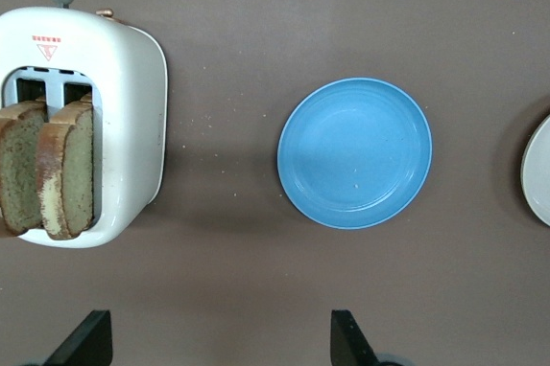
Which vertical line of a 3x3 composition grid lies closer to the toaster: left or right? left
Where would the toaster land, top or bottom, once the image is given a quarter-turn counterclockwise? bottom
